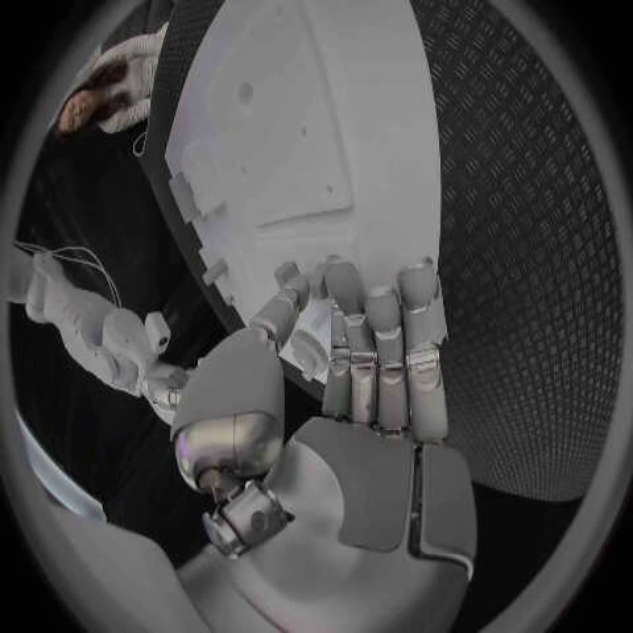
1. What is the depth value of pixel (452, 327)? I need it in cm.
10.7 cm
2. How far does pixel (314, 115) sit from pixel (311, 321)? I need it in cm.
15.6 cm
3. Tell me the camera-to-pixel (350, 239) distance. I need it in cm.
11.0 cm
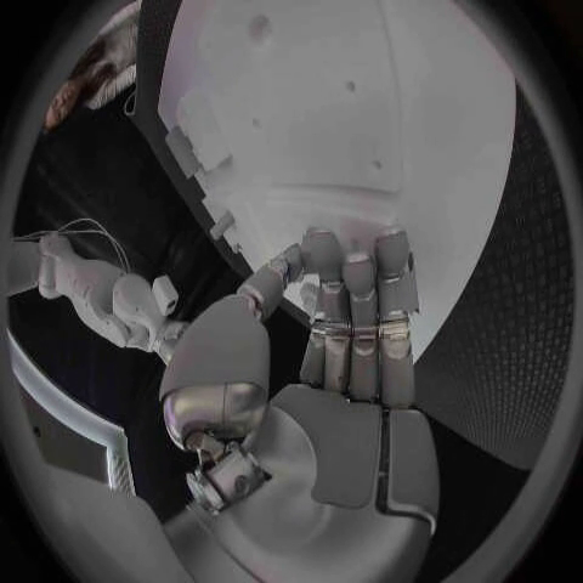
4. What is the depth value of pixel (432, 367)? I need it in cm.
15.0 cm
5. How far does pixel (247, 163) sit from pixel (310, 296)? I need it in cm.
14.9 cm
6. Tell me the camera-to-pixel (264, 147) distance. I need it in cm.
10.3 cm
